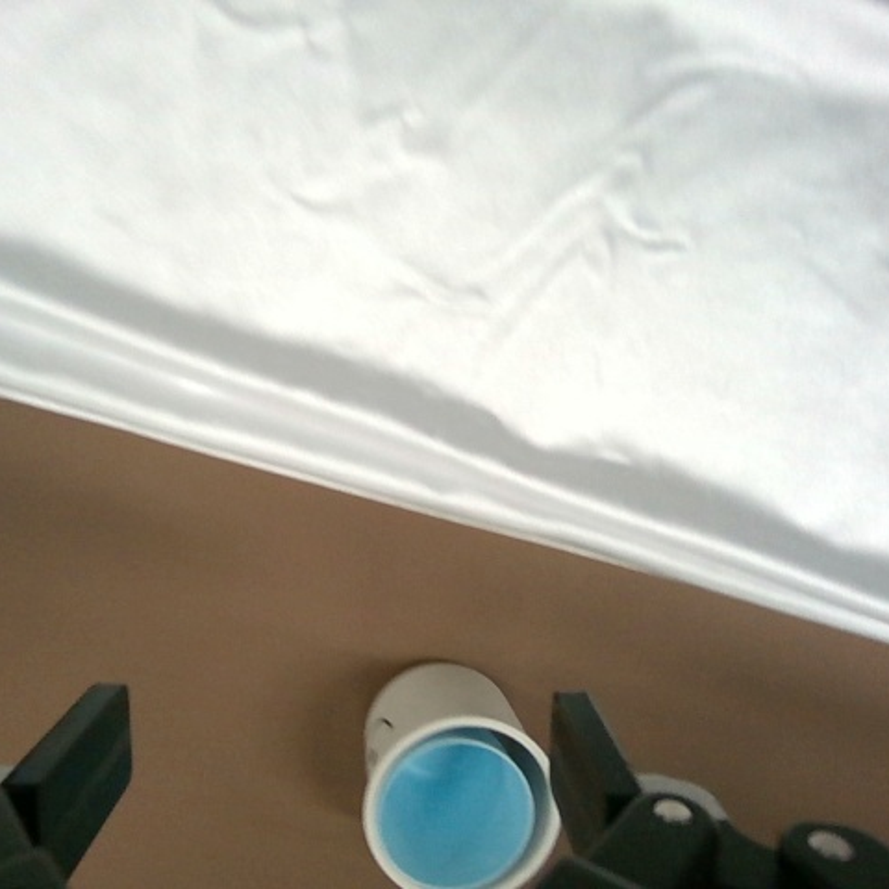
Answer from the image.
Q1. I want to touch the blue cup at (458, 812). How should I move, in my own frame, in inches? Answer in JSON. Use signs: + is right and up and forward.
A1. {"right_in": 2, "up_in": -5, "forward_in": 7}

Q2. Should the end effector go left or right so it's aligned with the white mug at (428, 701)? Answer in JSON.
A2. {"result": "right"}

Q3. Robot self-check: advance 5.1 in in gripper direction; still short of the white mug at (428, 701)? Answer in JSON.
A3. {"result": true}

